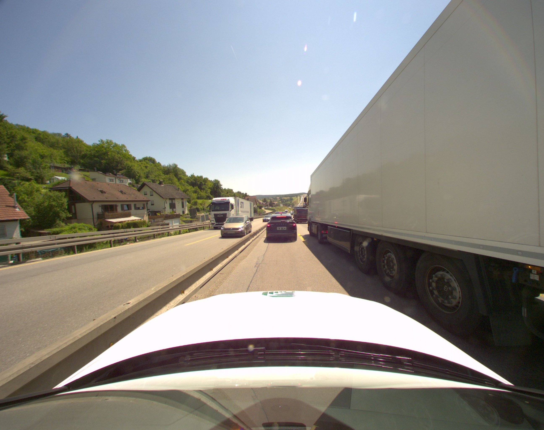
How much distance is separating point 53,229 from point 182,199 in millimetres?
42326

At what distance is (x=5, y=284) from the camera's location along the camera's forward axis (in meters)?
4.86

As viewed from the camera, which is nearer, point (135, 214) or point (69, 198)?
point (69, 198)

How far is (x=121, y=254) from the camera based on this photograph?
8611 mm

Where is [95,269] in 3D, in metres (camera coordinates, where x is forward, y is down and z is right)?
(6.13, 1.64, -5.44)

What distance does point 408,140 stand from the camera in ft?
10.4

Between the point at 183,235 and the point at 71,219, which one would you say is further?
the point at 71,219

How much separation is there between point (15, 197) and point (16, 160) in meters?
42.8

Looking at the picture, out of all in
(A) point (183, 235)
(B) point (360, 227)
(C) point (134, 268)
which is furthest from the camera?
(A) point (183, 235)

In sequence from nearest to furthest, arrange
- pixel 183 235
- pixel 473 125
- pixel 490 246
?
1. pixel 490 246
2. pixel 473 125
3. pixel 183 235

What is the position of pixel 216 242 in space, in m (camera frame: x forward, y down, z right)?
(11.94, 1.66, -3.46)

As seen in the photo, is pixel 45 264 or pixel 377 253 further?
pixel 45 264

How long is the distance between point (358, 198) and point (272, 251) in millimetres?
4541

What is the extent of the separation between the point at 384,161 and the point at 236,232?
41.1ft

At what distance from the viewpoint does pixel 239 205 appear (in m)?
28.4

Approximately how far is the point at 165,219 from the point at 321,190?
49126 millimetres

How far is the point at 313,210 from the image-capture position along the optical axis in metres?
12.2

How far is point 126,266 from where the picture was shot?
639cm

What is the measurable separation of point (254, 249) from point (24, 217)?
35.4m

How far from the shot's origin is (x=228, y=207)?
26901 mm

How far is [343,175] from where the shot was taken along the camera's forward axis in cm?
636

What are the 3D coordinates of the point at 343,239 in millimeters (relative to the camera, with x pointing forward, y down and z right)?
(6505, 805, 2176)

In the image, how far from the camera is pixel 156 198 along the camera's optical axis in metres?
60.1
